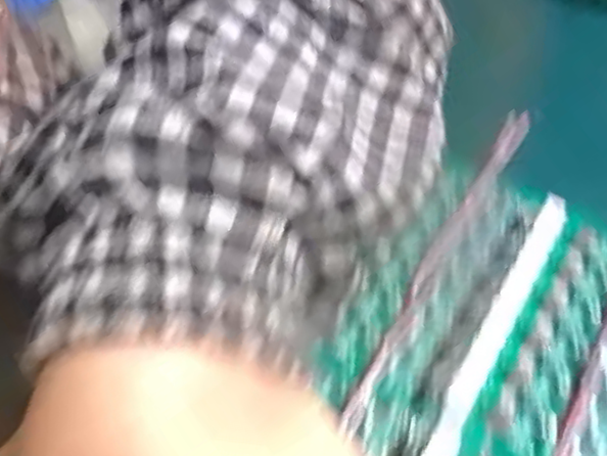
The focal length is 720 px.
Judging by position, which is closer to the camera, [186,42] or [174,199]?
[174,199]

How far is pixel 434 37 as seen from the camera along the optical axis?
0.929 ft

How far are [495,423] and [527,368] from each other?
23 mm

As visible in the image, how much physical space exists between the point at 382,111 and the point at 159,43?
0.076m

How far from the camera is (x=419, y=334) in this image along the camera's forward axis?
0.248m

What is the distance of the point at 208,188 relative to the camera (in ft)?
0.572

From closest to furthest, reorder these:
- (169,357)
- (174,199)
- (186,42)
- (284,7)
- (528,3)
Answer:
(169,357) → (174,199) → (186,42) → (284,7) → (528,3)

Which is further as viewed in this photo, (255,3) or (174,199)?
(255,3)

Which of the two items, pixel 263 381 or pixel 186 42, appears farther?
pixel 186 42

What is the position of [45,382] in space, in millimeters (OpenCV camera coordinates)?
(-53, 32, 152)

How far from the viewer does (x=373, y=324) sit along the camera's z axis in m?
0.249

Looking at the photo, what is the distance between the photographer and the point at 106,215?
170 mm

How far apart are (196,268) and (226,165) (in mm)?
26

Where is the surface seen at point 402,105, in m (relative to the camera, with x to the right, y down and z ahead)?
(0.034, -0.042, 0.245)

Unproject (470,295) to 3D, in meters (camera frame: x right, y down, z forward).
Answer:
(0.059, 0.024, 0.252)

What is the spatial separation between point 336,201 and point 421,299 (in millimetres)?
75

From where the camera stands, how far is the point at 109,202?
17.0cm

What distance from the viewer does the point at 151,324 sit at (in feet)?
0.497

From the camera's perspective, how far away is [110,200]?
0.556 ft

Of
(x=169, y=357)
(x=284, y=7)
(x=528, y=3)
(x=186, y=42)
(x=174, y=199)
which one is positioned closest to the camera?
(x=169, y=357)

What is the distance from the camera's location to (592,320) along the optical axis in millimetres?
243

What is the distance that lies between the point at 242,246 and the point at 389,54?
0.112 m

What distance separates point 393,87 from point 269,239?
98 millimetres
